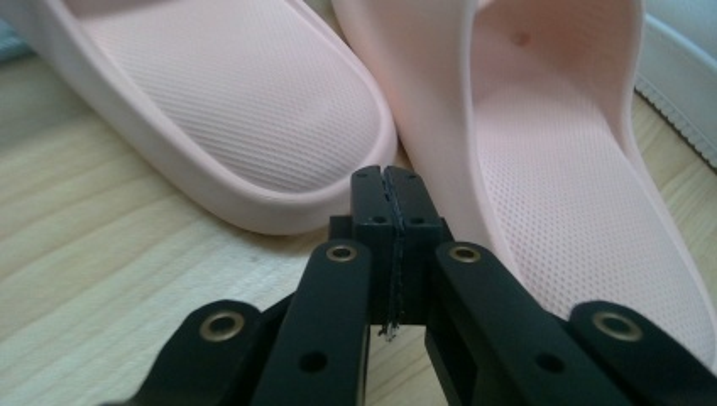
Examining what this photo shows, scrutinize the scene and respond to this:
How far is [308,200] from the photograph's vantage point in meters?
0.130

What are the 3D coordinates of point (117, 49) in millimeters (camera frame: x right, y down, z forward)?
(-91, -58, 137)

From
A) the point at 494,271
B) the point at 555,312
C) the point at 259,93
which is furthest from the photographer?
the point at 259,93

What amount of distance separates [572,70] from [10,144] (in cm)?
23.6

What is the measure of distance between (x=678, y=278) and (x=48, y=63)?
0.877ft

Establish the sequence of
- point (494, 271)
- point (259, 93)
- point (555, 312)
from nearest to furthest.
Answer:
point (494, 271) < point (555, 312) < point (259, 93)

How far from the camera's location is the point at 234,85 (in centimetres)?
13.8

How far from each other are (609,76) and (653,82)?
0.286 feet

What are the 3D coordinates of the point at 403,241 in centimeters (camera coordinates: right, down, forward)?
(1.0, 0.8, 8.2)

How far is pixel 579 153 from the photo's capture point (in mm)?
150

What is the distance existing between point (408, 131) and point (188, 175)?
0.291 feet

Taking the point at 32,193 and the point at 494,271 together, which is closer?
the point at 494,271

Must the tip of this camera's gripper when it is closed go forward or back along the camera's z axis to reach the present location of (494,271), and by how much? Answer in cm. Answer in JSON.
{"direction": "back", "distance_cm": 3.7}

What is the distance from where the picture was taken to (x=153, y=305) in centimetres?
12.5

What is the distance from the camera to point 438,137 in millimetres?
143

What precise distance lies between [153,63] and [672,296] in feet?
0.673

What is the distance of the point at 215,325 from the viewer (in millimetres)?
61

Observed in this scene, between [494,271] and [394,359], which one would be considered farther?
[394,359]

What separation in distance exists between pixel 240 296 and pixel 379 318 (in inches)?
2.61

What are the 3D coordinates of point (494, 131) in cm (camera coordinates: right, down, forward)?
(5.6, -3.0, 15.0)

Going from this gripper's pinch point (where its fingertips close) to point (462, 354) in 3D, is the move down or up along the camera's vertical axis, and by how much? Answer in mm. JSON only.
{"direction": "down", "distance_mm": 34}

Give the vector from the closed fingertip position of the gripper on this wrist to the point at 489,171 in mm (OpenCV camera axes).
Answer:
(44, -7, 29)

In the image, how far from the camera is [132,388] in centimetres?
11.4

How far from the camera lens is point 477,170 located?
0.134m

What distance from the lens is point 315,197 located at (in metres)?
0.131

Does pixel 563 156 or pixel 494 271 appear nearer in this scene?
pixel 494 271

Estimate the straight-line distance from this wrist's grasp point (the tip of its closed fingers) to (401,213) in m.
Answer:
0.023
